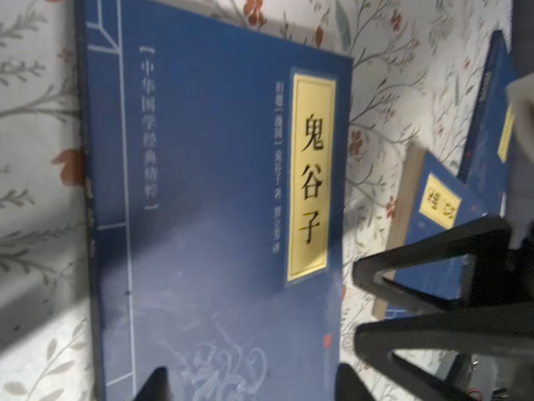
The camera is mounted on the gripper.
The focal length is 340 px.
Q: Rejecting the object shown lower in the frame, which of the yellow label seen at x=314, y=92 or the navy book seen at x=484, y=167 would be chosen?
A: the yellow label
Q: If this photo were rotated 180 degrees, would the yellow label seen at x=314, y=92 end up to the right or left of the navy book seen at x=484, y=167?
A: right
Q: If someone at the camera is told to take the rightmost of the two, which do they pick, the yellow label seen at x=314, y=92 or the navy book seen at x=484, y=167?
A: the navy book
Q: In a camera coordinate system whose z axis points into the scene, would the yellow label seen at x=314, y=92 sit at a lower z than the navy book seen at x=484, y=167?
A: yes
Q: If a portrait-mode effect kept the foreground crisp and blurred the background, which of the yellow label seen at x=314, y=92 or the navy book seen at x=484, y=167 would end up blurrier?
A: the navy book
